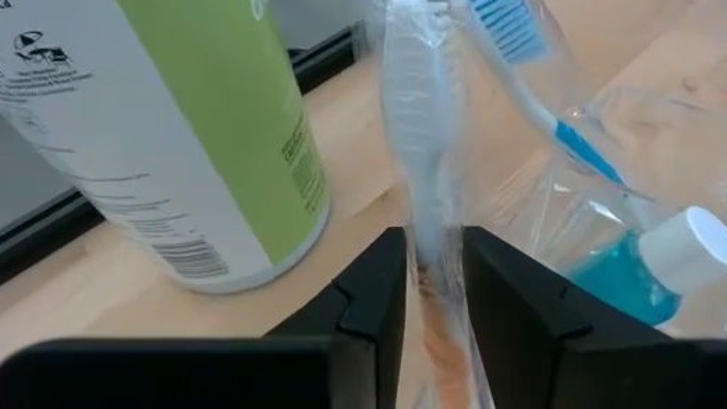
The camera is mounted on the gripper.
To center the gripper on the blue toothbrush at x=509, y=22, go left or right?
right

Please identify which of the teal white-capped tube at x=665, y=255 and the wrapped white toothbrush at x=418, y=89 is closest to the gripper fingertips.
the wrapped white toothbrush

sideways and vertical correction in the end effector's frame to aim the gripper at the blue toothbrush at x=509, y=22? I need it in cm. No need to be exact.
2cm right and 5cm up

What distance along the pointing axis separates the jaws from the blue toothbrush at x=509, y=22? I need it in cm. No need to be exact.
3cm

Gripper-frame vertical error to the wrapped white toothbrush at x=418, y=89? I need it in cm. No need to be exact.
4cm up

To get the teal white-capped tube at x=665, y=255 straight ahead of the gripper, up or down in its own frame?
down

